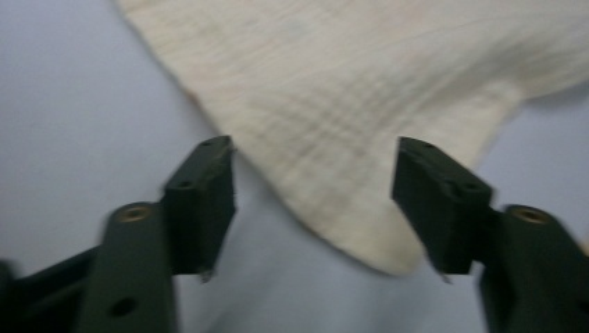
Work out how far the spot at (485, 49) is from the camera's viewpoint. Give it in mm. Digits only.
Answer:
157
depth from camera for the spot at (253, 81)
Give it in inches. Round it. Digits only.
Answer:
6
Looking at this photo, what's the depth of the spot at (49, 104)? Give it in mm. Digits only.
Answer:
146
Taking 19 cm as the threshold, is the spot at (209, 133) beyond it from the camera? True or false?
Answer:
false
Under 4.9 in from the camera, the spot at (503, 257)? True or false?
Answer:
true
